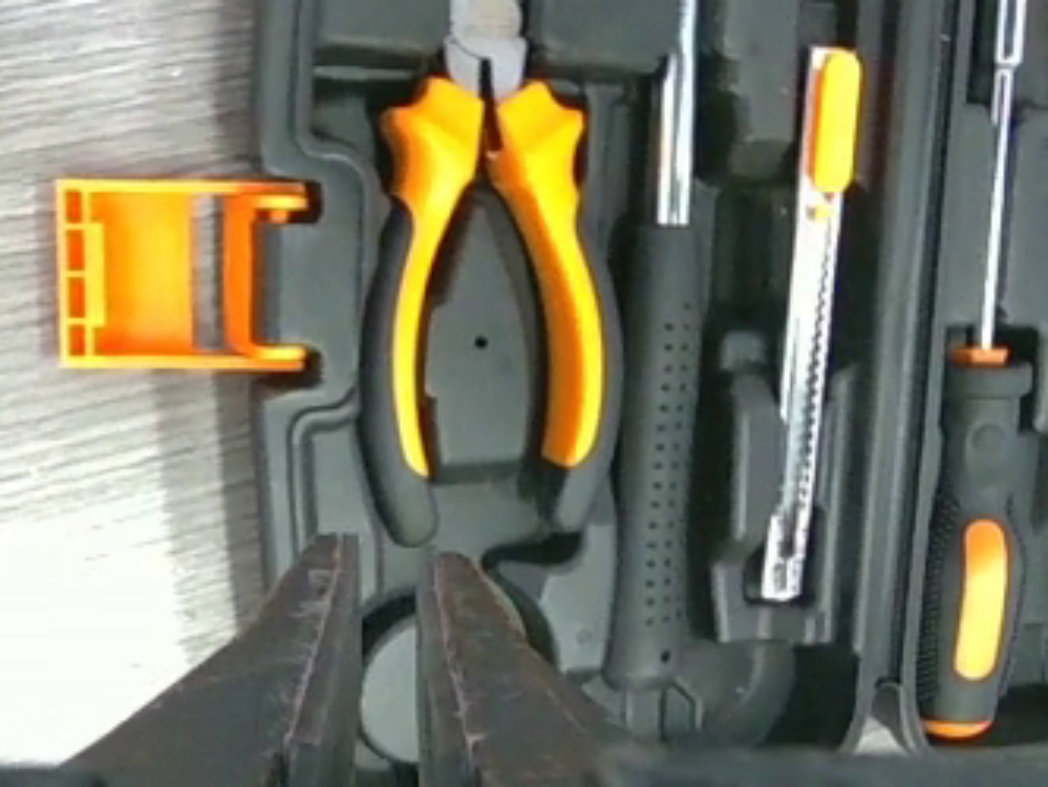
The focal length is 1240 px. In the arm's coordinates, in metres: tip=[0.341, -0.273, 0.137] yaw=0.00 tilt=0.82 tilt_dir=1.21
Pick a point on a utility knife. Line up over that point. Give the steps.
Utility knife: at (816, 294)
Going straight down, the gripper lands at: (184, 435)
Error right in the picture ≈ 0.136 m
Error up in the picture ≈ 0.030 m
Picture right, in the arm's axes = (cos(yaw), sin(yaw)) = (cos(0.00), sin(0.00)) = (1.000, 0.000)
Picture up, in the arm's axes = (-sin(yaw), cos(yaw)) = (0.000, 1.000)
Move = error right · picture right + error up · picture up = 0.136 · (1.000, 0.000) + 0.030 · (0.000, 1.000) = (0.136, 0.030) m
Goal = tip + move = (0.341, -0.273) + (0.136, 0.030) = (0.477, -0.243) m
Distance to move = √(0.136² + 0.030²) = 0.139 m
Lined up to begin with (within 0.02 m)? 0.139 ≥ 0.02, so no
